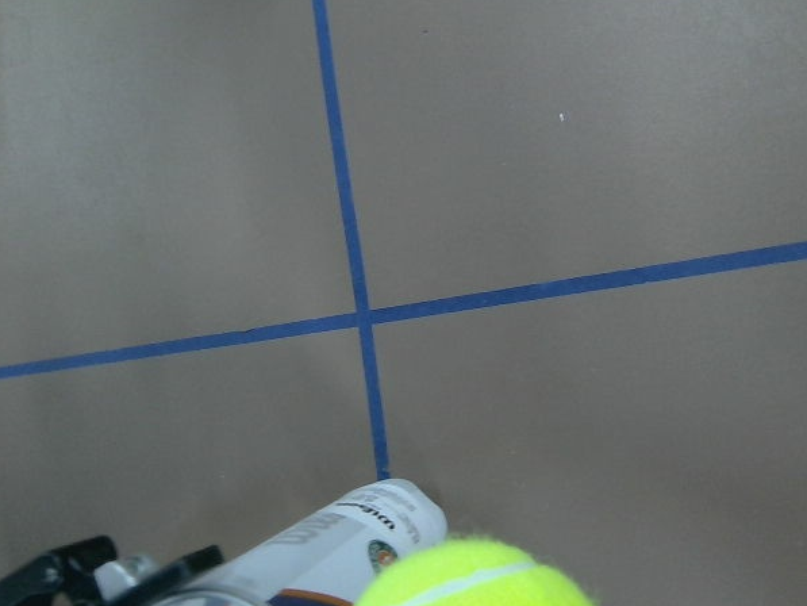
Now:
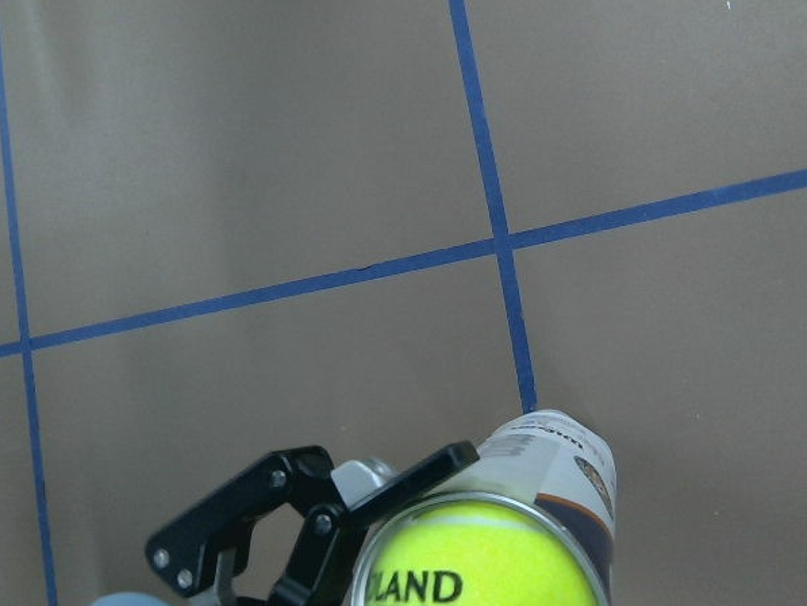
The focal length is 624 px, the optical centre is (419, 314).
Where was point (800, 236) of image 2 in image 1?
[611, 330]
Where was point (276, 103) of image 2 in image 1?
[172, 173]
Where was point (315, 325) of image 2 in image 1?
[201, 380]
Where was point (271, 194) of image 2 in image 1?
[165, 257]
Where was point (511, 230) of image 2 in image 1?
[371, 306]
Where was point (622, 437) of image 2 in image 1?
[457, 499]
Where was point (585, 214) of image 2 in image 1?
[434, 297]
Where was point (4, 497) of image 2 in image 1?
out of view
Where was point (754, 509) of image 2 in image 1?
[563, 568]
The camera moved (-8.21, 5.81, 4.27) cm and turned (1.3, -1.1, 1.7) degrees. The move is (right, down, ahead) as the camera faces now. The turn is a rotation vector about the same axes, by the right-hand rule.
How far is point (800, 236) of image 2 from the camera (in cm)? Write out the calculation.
Match in image 1: (611, 330)
Lens distortion: small
With the camera's turn undone = (611, 330) rotated by (-1.3, 1.1, -1.7) degrees = (625, 338)
Shift in x = 625 − 800 = -175 px
Pixels from centre = 625 − 419 = 206 px
Depth = (focal length × move right − pixels from centre × move ahead) / shift = (624 × (-8.21) − 206 × 4.27) / (-175) = (-5123.04 − 879.62) / (-175) = -6002.66 / (-175) = 34.3 cm
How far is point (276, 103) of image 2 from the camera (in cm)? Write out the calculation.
Match in image 1: (172, 173)
Lens distortion: small
With the camera's turn undone = (172, 173) rotated by (-1.3, 1.1, -1.7) degrees = (183, 196)
Shift in x = 183 − 276 = -93 px
Pixels from centre = 183 − 419 = -236 px
Depth = (focal length × move right − pixels from centre × move ahead) / shift = (624 × (-8.21) − (-236) × 4.27) / (-93) = (-5123.04 − (-1007.72)) / (-93) = -4115.32 / (-93) = 44.3 cm
